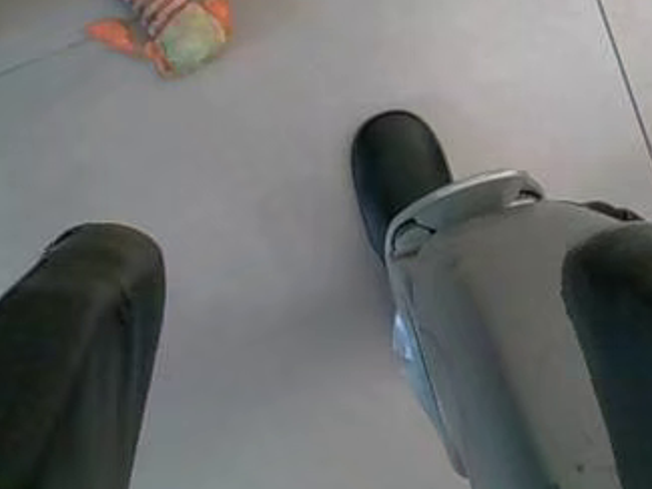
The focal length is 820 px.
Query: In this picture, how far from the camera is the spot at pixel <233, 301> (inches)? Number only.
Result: 24.0
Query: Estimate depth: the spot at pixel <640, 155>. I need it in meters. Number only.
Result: 0.592
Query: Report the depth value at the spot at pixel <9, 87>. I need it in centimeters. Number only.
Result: 58.9
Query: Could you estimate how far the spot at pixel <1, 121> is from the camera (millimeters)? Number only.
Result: 594
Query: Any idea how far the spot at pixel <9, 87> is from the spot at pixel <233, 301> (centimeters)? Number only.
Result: 22.9
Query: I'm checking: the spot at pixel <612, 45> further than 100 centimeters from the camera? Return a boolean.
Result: false
